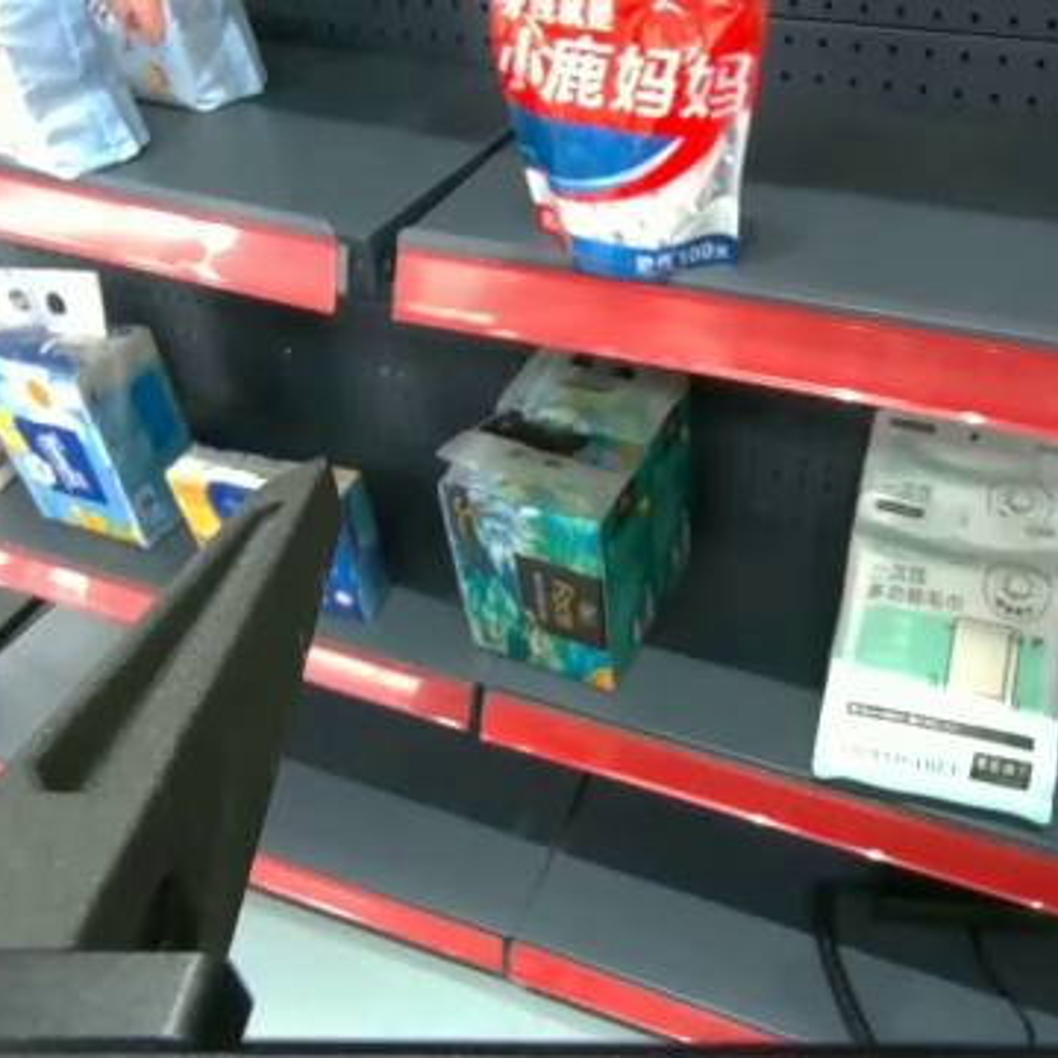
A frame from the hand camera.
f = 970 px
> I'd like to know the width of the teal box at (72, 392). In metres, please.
About 0.156 metres.
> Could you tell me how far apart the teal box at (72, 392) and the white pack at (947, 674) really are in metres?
About 0.718 metres.
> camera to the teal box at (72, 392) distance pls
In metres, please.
About 0.767 metres.
